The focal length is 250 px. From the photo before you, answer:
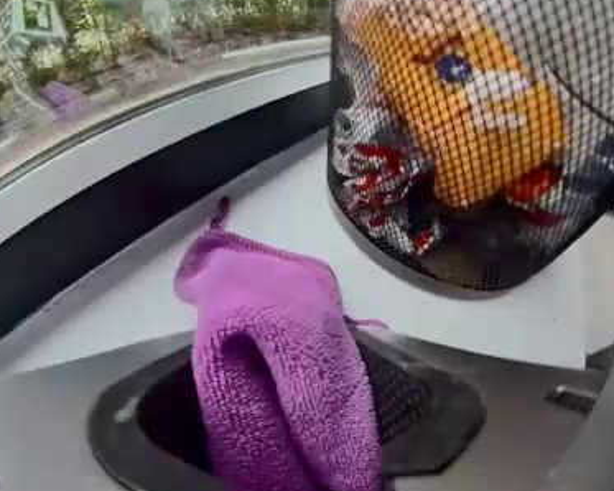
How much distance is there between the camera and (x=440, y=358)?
0.080 meters

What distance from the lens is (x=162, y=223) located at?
17.6 cm

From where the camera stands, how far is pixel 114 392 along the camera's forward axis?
0.054m

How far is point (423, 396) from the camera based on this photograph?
6.9 centimetres

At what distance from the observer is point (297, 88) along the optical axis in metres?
0.223

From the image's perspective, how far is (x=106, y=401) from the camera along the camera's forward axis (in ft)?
0.167

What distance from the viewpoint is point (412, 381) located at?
7.4 centimetres
